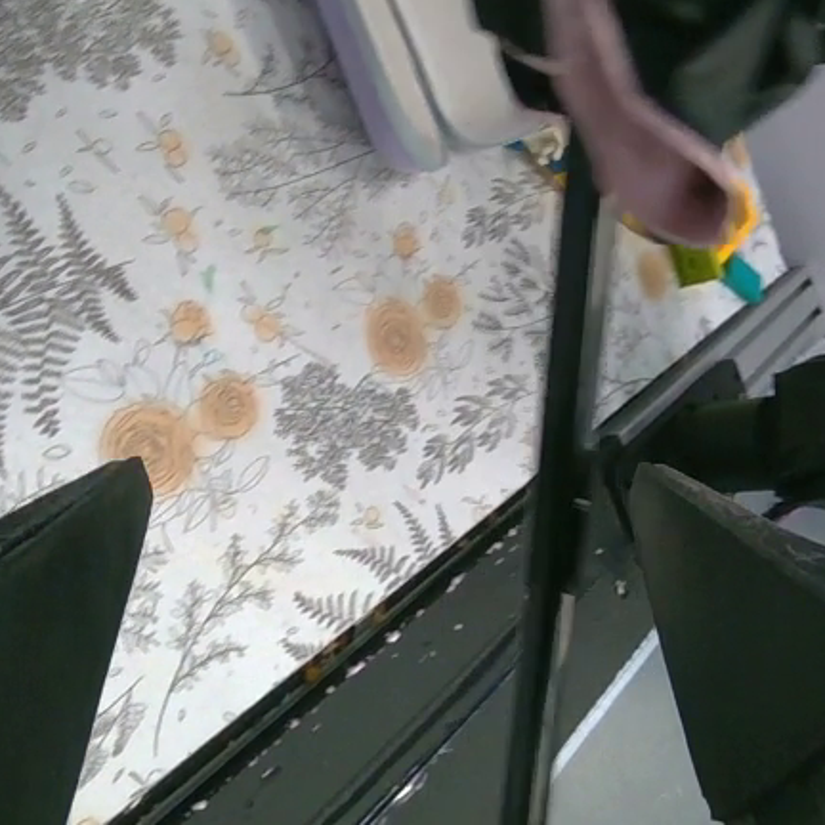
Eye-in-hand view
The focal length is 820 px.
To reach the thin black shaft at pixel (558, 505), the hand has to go right.
